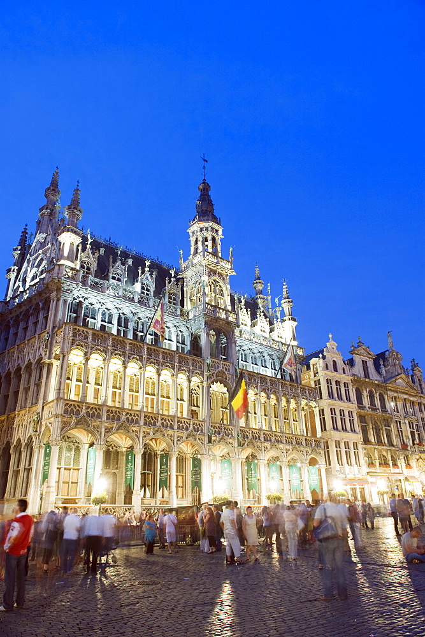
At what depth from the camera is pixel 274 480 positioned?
4416 cm

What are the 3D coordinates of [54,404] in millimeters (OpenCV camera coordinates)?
(-10588, 5742, 31438)

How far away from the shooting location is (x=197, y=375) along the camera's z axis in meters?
41.2

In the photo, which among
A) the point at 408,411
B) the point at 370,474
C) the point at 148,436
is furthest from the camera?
the point at 408,411

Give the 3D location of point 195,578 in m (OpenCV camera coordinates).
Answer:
(-0.48, 7.60, 13.70)

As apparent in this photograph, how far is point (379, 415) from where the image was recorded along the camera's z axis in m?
61.2

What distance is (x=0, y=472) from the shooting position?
35625 millimetres

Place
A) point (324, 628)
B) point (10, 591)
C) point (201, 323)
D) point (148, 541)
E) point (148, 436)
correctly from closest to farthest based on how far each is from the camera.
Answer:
point (324, 628) < point (10, 591) < point (148, 541) < point (148, 436) < point (201, 323)

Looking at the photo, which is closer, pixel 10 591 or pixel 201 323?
pixel 10 591

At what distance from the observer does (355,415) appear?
56969mm

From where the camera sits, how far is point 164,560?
60.5ft

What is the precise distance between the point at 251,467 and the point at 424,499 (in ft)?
49.9

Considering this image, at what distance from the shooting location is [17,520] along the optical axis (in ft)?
32.8

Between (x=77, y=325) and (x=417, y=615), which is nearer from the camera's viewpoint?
(x=417, y=615)

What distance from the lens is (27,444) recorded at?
33906 mm

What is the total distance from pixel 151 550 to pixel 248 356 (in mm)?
30128

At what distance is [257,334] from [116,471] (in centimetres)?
2188

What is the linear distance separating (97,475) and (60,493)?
3.39 metres

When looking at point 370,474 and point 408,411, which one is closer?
point 370,474

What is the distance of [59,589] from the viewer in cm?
1235

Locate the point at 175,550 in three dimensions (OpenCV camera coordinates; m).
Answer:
(-1.74, 10.92, 22.12)

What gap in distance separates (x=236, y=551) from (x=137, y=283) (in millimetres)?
29900

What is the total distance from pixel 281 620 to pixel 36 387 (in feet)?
99.1
